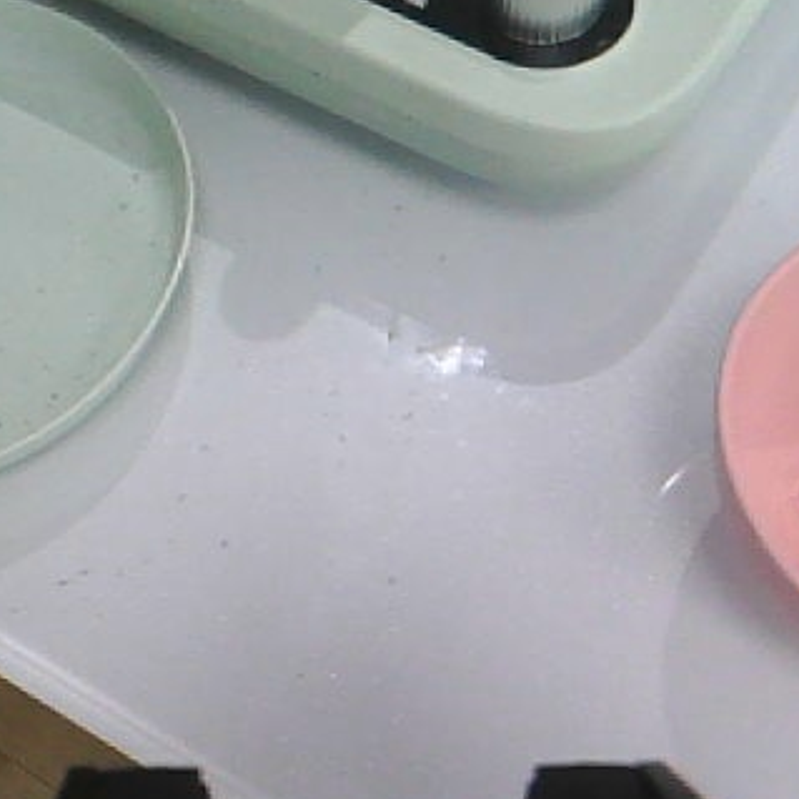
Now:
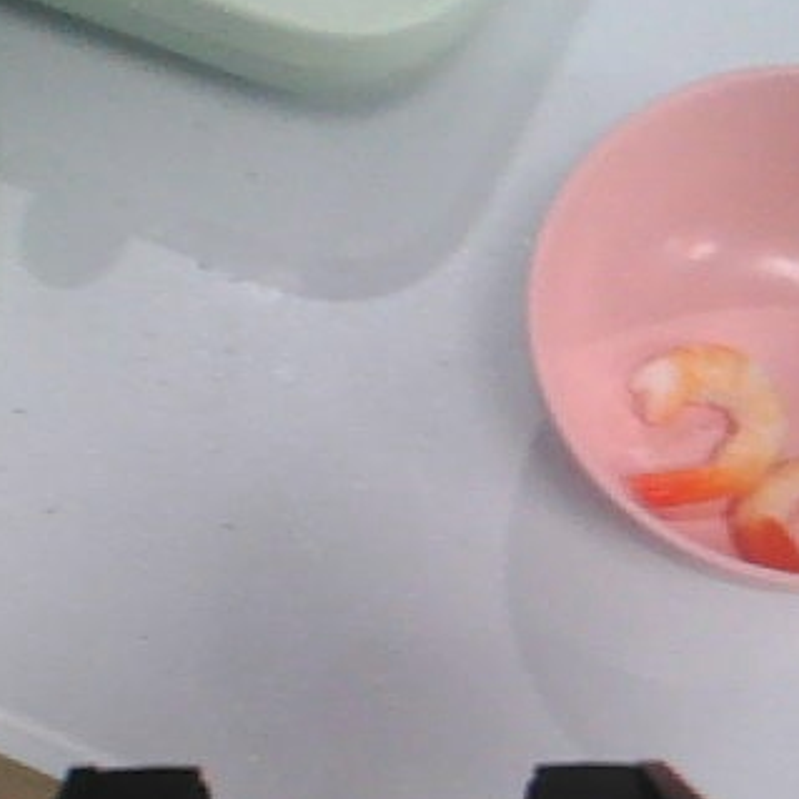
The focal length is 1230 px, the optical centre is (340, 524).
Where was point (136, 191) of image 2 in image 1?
[335, 261]
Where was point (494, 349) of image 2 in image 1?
[666, 445]
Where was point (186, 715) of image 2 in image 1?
[325, 757]
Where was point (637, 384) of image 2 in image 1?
out of view
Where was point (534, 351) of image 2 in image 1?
[722, 436]
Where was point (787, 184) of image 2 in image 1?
out of view
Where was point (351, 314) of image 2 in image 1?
[528, 396]
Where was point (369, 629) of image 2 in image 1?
[515, 699]
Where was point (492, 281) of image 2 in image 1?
[669, 381]
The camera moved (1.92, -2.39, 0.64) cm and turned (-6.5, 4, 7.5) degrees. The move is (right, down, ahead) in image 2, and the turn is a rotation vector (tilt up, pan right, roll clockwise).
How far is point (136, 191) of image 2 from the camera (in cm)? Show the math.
Same point in image 1: (335, 261)
Lens distortion: small
Corrected for the turn = (335, 261) rotated by (6.5, -4, -7.5) degrees = (203, 119)
Shift in y = 119 - 191 = -72 px
Pixels from centre = 119 - 524 = -405 px
Depth = (focal length × move down - pixels from centre × move ahead) / shift = (1230 × (-2.39) - (-405) × 0.64) / (-72) = (-2939.7 - (-259.2)) / (-72) = -2680.5 / (-72) = 37.2 cm
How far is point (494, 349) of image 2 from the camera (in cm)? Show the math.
Same point in image 1: (666, 445)
Lens distortion: small
Corrected for the turn = (666, 445) rotated by (6.5, -4, -7.5) degrees = (558, 269)
Shift in y = 269 - 349 = -80 px
Pixels from centre = 269 - 524 = -255 px
Depth = (focal length × move down - pixels from centre × move ahead) / shift = (1230 × (-2.39) - (-255) × 0.64) / (-80) = (-2939.7 - (-163.2)) / (-80) = -2776.5 / (-80) = 34.7 cm
